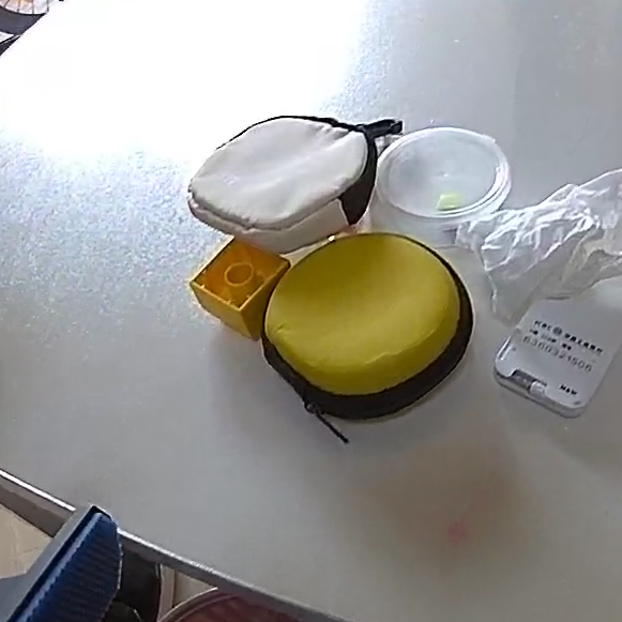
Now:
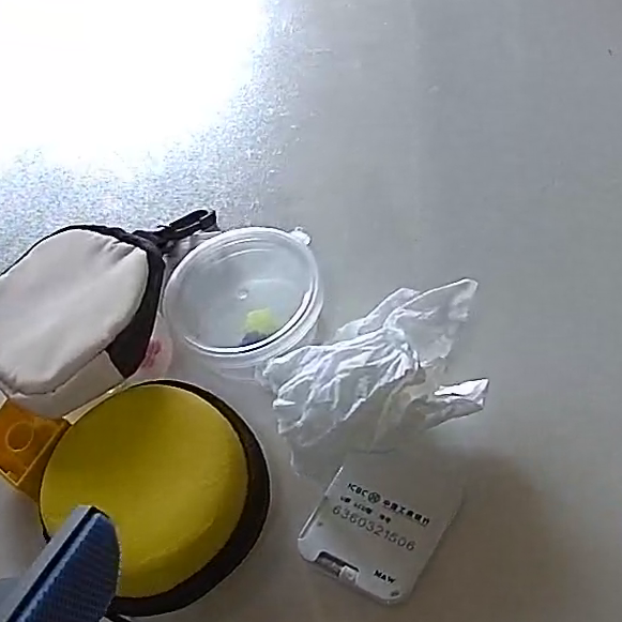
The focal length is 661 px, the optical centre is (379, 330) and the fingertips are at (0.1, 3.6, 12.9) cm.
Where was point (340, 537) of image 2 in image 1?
[531, 359]
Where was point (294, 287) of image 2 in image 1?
[485, 173]
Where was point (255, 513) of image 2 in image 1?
[463, 332]
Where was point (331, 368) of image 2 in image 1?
[531, 222]
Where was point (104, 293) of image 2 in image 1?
[328, 160]
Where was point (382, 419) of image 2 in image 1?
[570, 263]
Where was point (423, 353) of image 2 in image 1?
[601, 218]
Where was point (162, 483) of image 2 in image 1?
[386, 302]
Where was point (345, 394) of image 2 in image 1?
[545, 239]
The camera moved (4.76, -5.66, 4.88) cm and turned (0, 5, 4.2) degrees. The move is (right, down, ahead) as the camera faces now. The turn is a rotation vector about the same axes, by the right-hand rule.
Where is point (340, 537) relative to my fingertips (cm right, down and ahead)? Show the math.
Match in image 1: (531, 359)
Lens distortion: small
Without the rotation = (531, 359) rotated by (0, -5, -4.2) degrees = (473, 350)
Shift in y = 350 - 537 = -187 px
Pixels from centre = 350 - 330 = 20 px
Depth = (focal length × move down - pixels from centre × move ahead) / shift = (661 × (-5.66) - 20 × 4.88) / (-187) = (-3741.26 - 97.6) / (-187) = -3838.86 / (-187) = 20.5 cm
Right of the camera ≈ -1.2 cm
Down from the camera ≈ 6.7 cm
Offset = (right, down, depth) - fingertips = (-1.2, 6.7, 20.5) - (0.1, 3.6, 12.9) = (-1.3, 3.1, 7.6) cm
Between the fingers? no
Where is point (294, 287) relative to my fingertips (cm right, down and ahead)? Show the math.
Match in image 1: (485, 173)
Lens distortion: small
Without the rotation = (485, 173) rotated by (0, -5, -4.2) degrees = (415, 169)
Shift in x = 415 - 294 = 121 px
Pixels from centre = 415 - 379 = 36 px
Depth = (focal length × move right - pixels from centre × move ahead) / shift = (661 × 4.76 - 36 × 4.88) / 121 = (3146.36 - 175.68) / 121 = 2970.68 / 121 = 24.6 cm
Right of the camera = (x - centre x) × depth / focal length = (294 - 379) × 24.6 / 661 = -3.2 cm
Down from the camera = (y - centre y) × depth / focal length = (287 - 330) × 24.6 / 661 = -1.6 cm
Offset = (right, down, depth) - fingertips = (-3.2, -1.6, 24.6) - (0.1, 3.6, 12.9) = (-3.3, -5.2, 11.7) cm
Between the fingers? no
